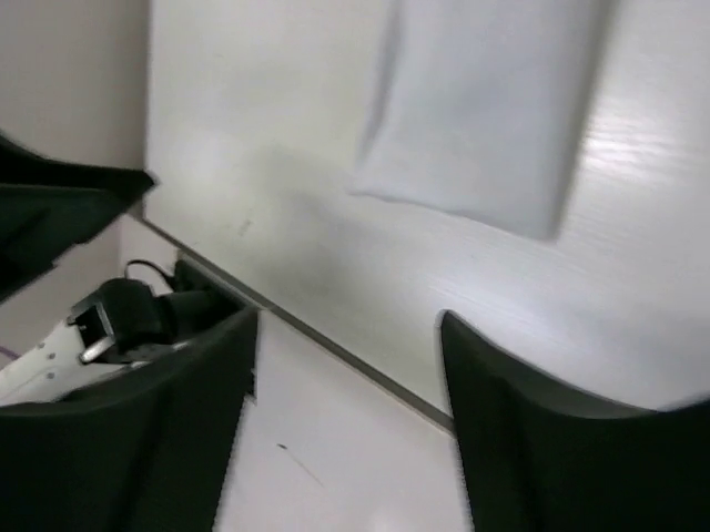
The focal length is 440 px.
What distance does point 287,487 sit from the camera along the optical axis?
487 mm

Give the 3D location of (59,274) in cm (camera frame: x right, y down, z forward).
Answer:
(-47.8, 1.8, 67.4)

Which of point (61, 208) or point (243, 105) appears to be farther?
point (243, 105)

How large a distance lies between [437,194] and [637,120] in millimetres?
132

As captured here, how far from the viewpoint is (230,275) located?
1.730ft

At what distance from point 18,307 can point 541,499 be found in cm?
80.3

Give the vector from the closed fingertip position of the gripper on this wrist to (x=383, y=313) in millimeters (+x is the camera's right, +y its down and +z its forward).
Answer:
(21, 24, 221)

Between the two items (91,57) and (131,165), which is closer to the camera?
(91,57)

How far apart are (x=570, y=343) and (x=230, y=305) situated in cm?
37.8

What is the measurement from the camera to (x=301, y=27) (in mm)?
399

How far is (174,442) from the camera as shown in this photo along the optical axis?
0.085 meters

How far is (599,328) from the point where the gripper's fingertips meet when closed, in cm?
18.4

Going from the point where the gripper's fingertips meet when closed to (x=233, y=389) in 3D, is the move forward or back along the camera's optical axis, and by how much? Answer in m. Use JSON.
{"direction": "back", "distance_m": 0.029}

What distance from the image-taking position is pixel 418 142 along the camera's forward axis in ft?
1.076

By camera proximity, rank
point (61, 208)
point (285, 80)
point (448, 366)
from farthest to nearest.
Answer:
point (285, 80) > point (61, 208) > point (448, 366)

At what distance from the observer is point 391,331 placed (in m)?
0.366

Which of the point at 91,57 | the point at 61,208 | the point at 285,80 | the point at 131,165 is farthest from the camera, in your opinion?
the point at 131,165

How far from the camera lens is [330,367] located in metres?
0.414

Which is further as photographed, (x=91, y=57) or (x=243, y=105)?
(x=91, y=57)

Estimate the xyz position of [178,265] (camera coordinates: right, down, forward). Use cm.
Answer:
(-25.8, 0.4, 59.8)

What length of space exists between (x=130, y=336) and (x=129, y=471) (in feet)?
1.342

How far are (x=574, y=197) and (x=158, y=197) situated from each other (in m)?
0.570

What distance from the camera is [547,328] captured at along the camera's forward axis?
0.915 feet

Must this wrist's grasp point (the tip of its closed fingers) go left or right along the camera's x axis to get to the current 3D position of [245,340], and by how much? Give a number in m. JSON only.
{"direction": "left", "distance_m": 0.031}

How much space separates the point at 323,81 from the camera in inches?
15.26

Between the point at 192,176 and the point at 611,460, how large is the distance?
0.586 m

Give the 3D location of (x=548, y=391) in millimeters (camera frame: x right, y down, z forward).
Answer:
(34, 24, 81)
